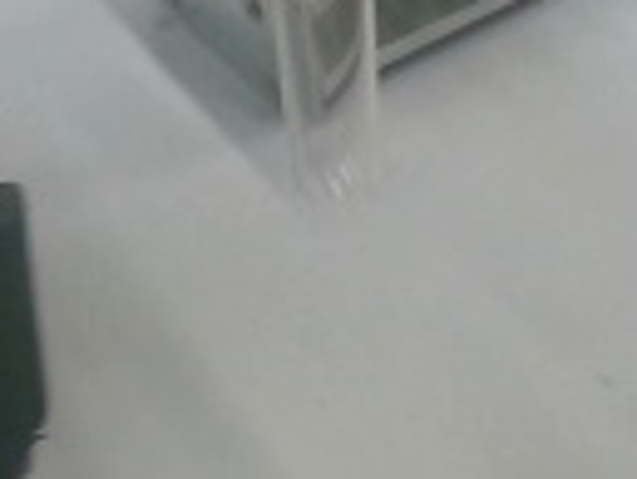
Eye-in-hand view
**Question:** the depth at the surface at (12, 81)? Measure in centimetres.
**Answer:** 37.7 cm

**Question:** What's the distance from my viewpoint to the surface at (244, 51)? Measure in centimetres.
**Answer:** 34.6 cm

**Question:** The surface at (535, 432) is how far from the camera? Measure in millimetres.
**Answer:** 244 mm

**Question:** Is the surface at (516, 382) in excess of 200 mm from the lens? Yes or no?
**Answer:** yes

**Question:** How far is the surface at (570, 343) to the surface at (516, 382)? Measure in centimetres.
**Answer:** 1.8 cm

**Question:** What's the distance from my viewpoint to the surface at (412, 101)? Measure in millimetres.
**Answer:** 336 mm

